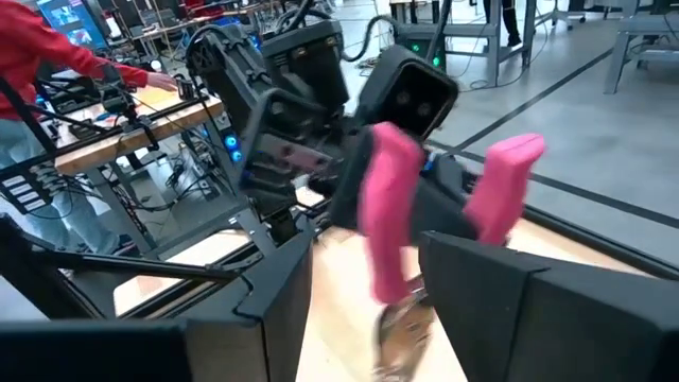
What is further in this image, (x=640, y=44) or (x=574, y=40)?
(x=574, y=40)

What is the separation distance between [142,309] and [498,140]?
2600 mm

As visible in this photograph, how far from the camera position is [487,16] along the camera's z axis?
11.085ft

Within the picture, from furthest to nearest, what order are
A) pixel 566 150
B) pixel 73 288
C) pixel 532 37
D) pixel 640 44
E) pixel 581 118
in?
1. pixel 532 37
2. pixel 640 44
3. pixel 581 118
4. pixel 566 150
5. pixel 73 288

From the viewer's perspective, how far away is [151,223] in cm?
223.0

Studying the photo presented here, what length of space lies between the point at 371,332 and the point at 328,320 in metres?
0.076

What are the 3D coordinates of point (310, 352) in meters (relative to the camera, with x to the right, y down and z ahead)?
(-0.042, 0.246, 0.521)

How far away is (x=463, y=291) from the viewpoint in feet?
0.261

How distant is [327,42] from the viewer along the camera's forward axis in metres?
0.258

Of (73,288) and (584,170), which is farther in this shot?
(584,170)

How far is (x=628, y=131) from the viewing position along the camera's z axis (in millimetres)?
2372

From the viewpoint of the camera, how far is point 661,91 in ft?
8.892

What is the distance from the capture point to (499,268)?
0.070 metres

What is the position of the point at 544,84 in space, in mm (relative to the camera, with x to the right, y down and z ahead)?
(1969, -1007, 3263)

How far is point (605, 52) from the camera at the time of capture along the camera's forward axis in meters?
3.617

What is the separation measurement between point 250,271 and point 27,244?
0.556m

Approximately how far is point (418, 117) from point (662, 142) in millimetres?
2814
